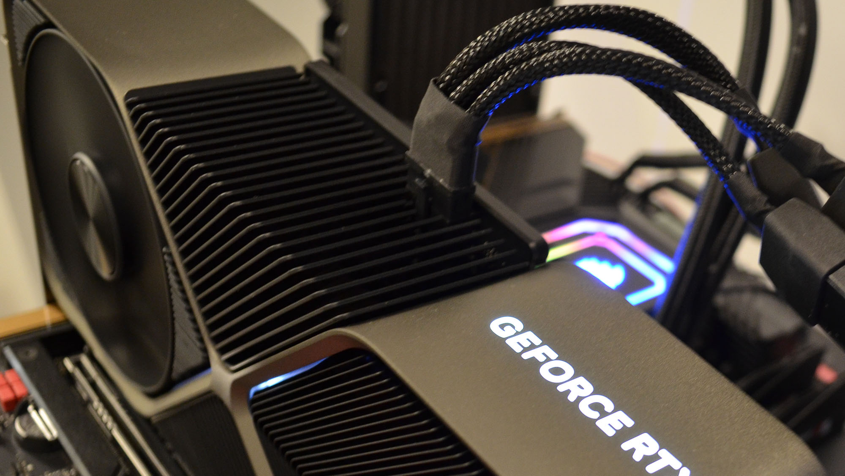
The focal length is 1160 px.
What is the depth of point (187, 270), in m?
0.308
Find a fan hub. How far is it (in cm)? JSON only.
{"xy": [94, 217], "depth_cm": 35.0}
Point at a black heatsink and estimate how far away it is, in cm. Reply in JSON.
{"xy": [298, 211], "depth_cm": 30.7}
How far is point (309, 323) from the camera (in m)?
0.289
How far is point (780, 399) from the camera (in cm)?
41.8
